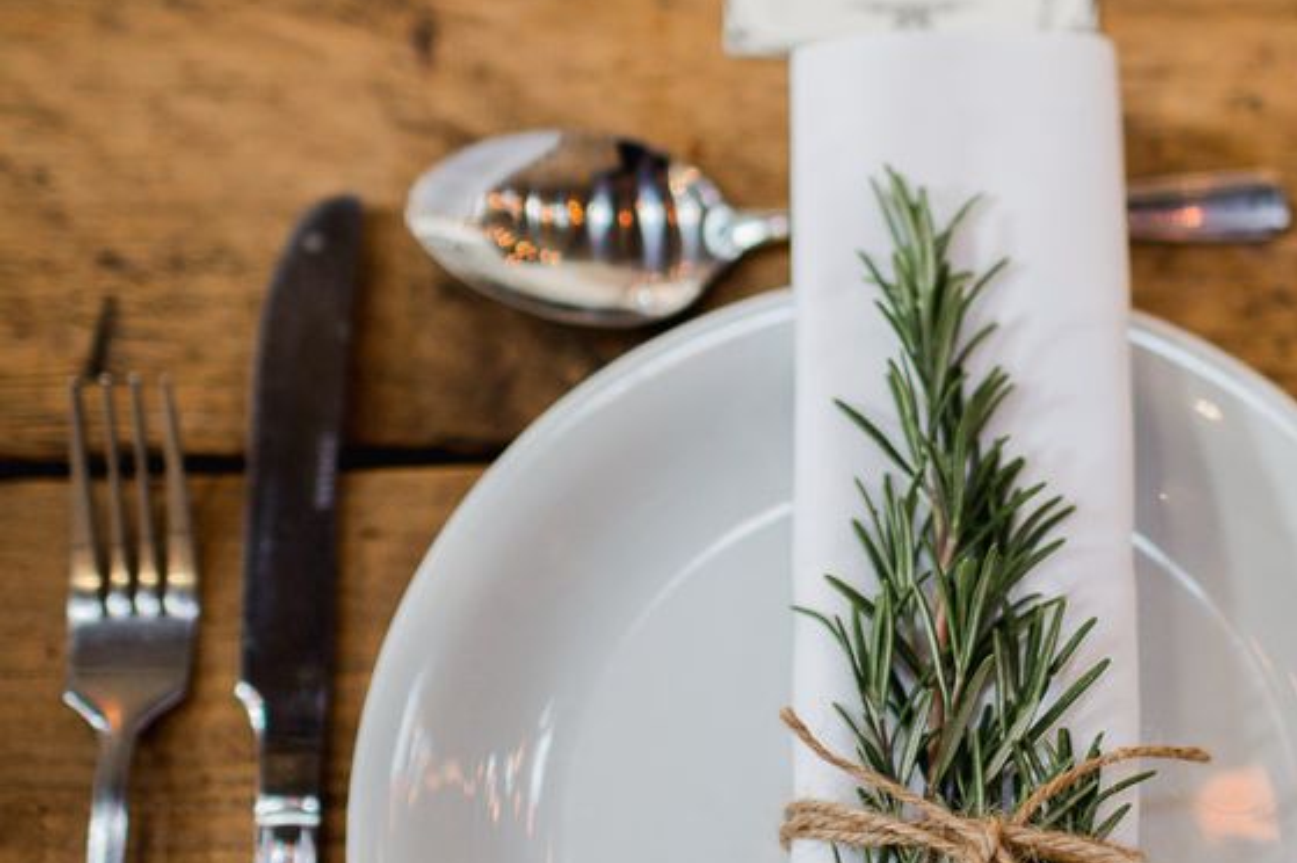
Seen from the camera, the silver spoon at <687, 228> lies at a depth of 590 mm.
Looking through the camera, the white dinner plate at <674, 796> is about 539 mm away.
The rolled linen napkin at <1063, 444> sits 524 mm from the camera.
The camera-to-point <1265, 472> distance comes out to 546 mm.
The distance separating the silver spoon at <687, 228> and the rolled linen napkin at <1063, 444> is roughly 121 mm.
